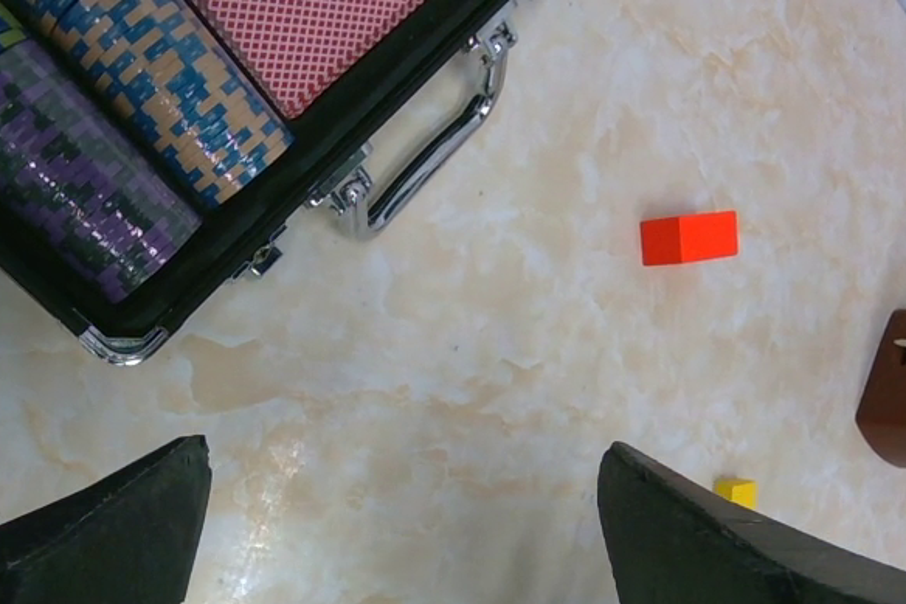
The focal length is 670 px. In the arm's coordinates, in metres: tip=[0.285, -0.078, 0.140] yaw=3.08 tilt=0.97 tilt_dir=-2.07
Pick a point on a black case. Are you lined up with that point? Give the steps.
Black case: at (123, 329)
Where the gripper would land, going straight down: (223, 414)
Error right in the picture ≈ -0.042 m
Error up in the picture ≈ 0.029 m
Picture right, in the arm's axes = (cos(yaw), sin(yaw)) = (cos(3.08), sin(3.08)) = (-0.998, 0.062)
Picture up, in the arm's axes = (-sin(yaw), cos(yaw)) = (-0.062, -0.998)
Move = error right · picture right + error up · picture up = -0.042 · (-0.998, 0.062) + 0.029 · (-0.062, -0.998) = (0.040, -0.032) m
Goal = tip + move = (0.285, -0.078) + (0.040, -0.032) = (0.325, -0.110) m
Length of the move = √(0.040² + (-0.032)²) = 0.051 m
Lined up (within 0.02 m)? 0.051 ≥ 0.02, so no
